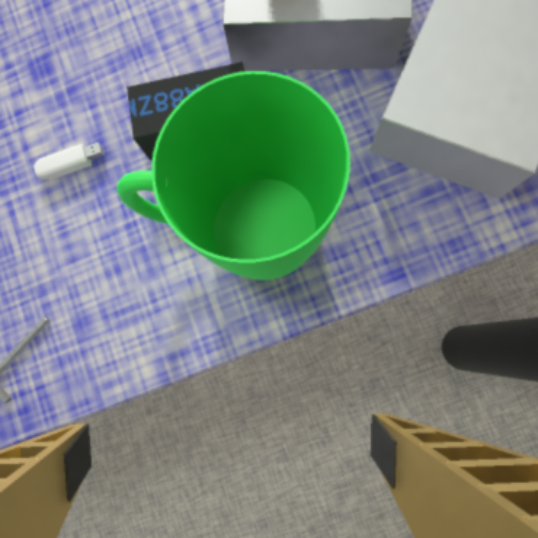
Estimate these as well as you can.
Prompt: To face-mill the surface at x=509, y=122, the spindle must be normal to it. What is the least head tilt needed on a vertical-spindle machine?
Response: 0°

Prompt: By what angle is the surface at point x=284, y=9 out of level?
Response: 0°

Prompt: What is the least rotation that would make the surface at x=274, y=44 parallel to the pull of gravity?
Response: 0°

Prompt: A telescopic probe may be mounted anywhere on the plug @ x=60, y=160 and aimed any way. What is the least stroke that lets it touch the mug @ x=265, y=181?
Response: 0.077 m

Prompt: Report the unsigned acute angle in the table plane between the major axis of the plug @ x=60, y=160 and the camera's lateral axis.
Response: 18°

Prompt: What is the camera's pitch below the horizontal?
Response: 79°

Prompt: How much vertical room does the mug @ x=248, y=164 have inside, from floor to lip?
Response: 0.107 m

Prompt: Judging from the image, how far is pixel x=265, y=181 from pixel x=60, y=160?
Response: 0.152 m

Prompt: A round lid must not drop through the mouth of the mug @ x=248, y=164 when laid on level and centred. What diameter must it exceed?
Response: 0.089 m

